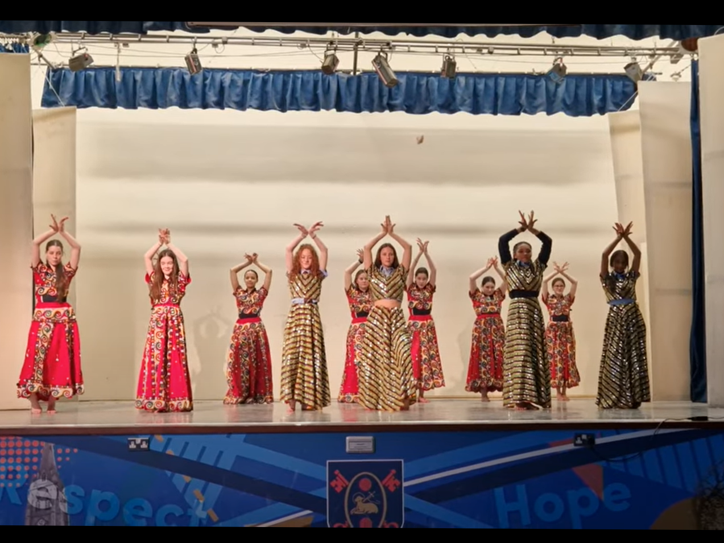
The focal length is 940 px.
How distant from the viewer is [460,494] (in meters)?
5.28

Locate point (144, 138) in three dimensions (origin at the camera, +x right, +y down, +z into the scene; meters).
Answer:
(-2.30, -1.41, 9.98)

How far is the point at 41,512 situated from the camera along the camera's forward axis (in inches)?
204

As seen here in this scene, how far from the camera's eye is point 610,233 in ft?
33.4

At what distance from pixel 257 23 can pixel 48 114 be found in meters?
4.14

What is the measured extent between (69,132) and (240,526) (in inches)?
218

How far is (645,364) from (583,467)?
6.93 feet

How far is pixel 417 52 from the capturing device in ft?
29.8

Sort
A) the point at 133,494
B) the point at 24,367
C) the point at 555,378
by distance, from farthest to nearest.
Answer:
the point at 555,378
the point at 24,367
the point at 133,494

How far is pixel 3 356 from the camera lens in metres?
8.07

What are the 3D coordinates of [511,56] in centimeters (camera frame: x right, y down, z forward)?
(153, -222, 972)

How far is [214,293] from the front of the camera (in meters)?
9.91

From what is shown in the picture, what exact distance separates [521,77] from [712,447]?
530cm

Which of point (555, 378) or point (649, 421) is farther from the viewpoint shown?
point (555, 378)

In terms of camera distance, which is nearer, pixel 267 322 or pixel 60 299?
pixel 60 299

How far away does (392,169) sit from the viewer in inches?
400

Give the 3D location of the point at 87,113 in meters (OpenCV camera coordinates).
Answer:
(-2.89, -1.66, 9.93)

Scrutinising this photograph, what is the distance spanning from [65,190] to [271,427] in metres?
4.97

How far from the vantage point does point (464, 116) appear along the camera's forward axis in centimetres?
1022

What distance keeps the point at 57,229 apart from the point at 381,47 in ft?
11.5

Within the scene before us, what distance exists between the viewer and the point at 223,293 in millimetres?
9915

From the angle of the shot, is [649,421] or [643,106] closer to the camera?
[649,421]

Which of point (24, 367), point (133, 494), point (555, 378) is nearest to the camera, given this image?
point (133, 494)
